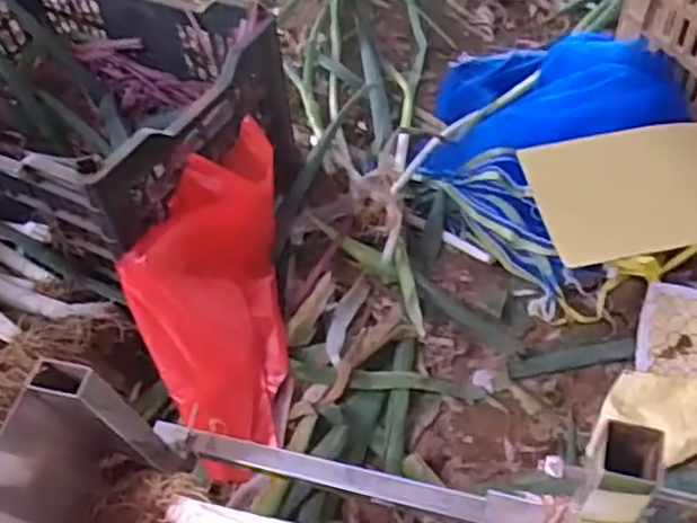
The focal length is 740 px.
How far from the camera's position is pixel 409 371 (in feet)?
2.798

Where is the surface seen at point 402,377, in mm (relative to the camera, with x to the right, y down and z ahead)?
(61, 132, 841)

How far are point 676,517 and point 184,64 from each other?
2.659ft

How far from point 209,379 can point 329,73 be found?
60.7 centimetres

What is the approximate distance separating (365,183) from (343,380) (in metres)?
0.321

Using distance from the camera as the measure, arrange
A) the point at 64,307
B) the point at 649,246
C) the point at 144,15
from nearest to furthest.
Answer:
the point at 64,307 < the point at 649,246 < the point at 144,15

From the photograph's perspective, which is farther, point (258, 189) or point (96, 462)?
point (258, 189)

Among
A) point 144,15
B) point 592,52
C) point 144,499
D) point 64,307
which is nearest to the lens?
point 144,499

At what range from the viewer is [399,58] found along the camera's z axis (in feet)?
4.022

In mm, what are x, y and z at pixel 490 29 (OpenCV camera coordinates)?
(241, -394, 1256)

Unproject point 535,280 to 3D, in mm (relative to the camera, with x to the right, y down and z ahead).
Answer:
(227, 23, 897)

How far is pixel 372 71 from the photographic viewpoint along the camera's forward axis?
1.199 metres

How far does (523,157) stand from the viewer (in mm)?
878

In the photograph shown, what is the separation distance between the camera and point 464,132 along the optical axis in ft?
3.313

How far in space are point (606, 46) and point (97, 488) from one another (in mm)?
901

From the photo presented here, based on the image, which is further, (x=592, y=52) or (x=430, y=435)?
(x=592, y=52)

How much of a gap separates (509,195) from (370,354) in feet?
0.885

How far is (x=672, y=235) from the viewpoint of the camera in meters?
0.883

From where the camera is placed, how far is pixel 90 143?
1025 mm

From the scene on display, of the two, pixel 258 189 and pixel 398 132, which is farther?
pixel 398 132

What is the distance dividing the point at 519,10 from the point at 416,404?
2.527ft

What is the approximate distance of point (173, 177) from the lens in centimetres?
83.6

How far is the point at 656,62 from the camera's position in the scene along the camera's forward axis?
1.046 m
